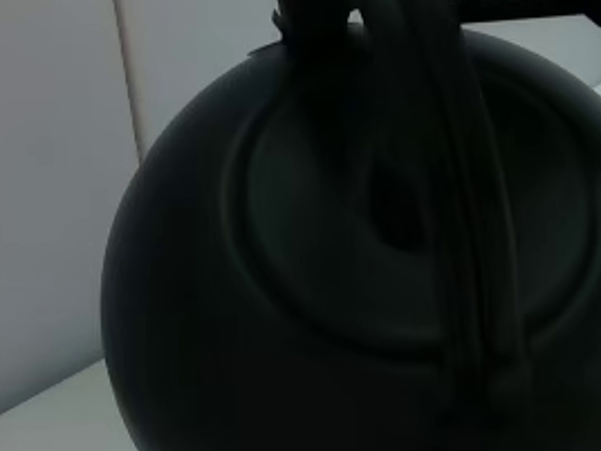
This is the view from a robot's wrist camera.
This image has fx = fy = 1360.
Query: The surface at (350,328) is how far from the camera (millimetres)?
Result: 241 mm
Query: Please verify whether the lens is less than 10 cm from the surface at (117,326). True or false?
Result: false
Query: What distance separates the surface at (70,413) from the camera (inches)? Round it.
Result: 19 in
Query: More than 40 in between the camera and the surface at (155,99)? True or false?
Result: false
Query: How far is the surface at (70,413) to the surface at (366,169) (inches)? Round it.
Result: 10 in
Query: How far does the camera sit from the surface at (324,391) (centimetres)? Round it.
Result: 24 cm
